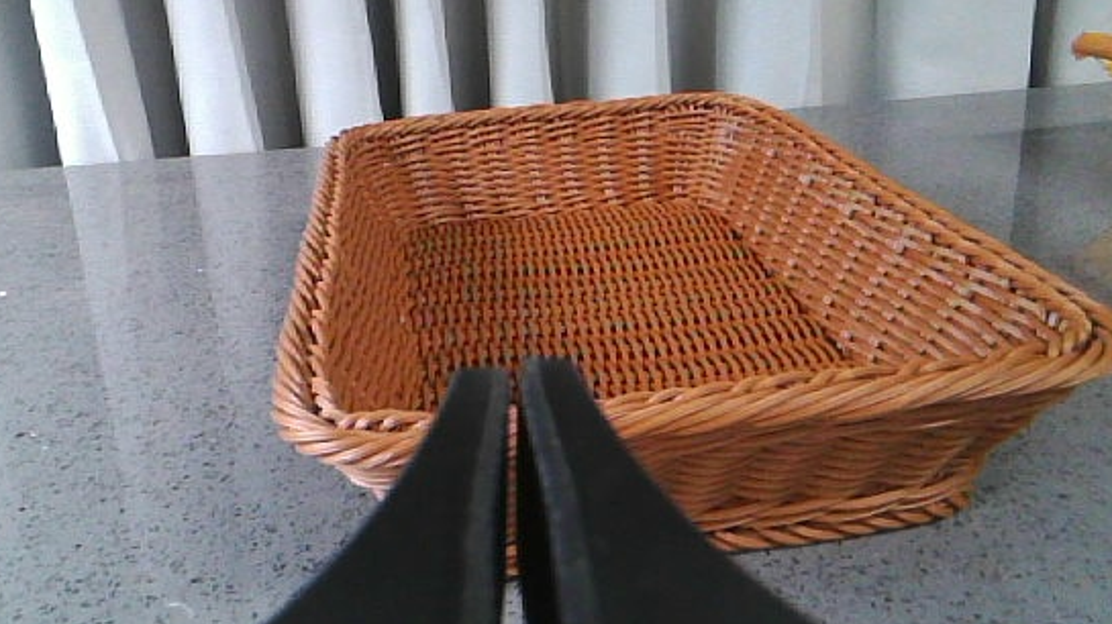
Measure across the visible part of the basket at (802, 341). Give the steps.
Real span ≈ 25.4 cm
Edges: (300, 254), (1088, 378)
Apparent span = √((1088 − 300)² + (378 − 254)²) = 798 px
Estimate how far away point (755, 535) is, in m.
0.296
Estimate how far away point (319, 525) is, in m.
0.322
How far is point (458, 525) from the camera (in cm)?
7.9
